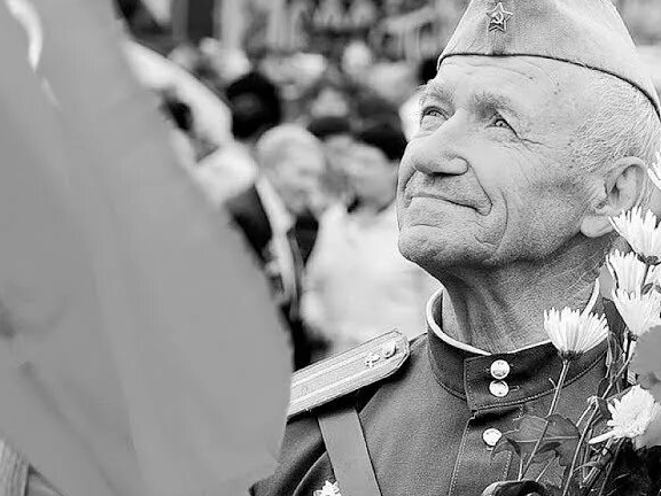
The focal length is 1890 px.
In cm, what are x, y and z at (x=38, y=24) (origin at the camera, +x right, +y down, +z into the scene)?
(-28, -21, 181)

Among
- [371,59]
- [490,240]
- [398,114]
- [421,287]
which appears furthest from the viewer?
[371,59]

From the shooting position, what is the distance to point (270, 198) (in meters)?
9.61

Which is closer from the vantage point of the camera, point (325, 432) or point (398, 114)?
point (325, 432)

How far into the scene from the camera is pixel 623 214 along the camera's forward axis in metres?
2.67

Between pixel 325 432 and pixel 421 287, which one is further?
pixel 421 287

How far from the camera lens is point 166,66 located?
12.9 meters

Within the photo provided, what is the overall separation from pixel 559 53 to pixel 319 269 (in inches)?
202

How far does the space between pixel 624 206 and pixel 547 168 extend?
0.50ft

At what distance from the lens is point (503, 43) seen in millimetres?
2842

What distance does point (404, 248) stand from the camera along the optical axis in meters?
2.81

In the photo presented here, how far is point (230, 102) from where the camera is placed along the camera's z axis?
1212 centimetres

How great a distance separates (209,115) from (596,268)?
32.7 feet

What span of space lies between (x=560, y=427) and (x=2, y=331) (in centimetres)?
96

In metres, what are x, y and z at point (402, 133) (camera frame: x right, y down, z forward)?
(0.32, -0.51, 8.45)

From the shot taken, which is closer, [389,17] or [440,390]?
[440,390]

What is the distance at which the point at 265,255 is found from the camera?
906 centimetres

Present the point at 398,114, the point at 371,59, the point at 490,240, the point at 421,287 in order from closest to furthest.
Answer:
1. the point at 490,240
2. the point at 421,287
3. the point at 398,114
4. the point at 371,59

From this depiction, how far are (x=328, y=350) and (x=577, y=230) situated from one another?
556 centimetres

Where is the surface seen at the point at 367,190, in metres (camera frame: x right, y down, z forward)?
(0.16, -0.24, 7.93)

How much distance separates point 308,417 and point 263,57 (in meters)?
21.1

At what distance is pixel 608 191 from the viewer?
2843mm

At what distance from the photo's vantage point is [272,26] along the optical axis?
27288mm
